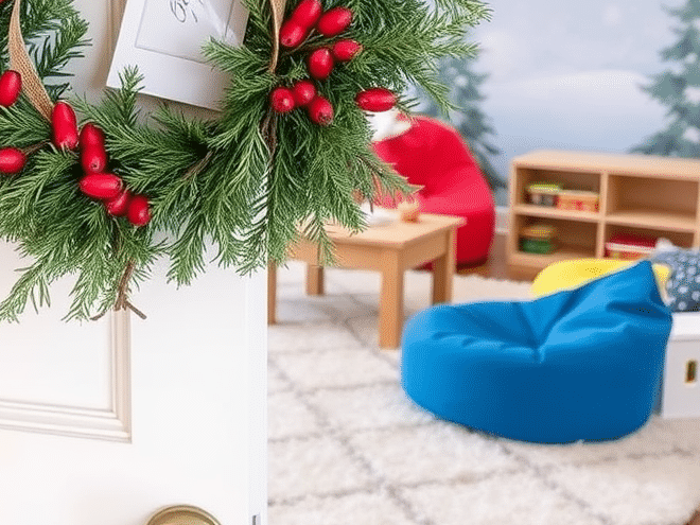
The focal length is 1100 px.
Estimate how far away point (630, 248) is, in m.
5.180
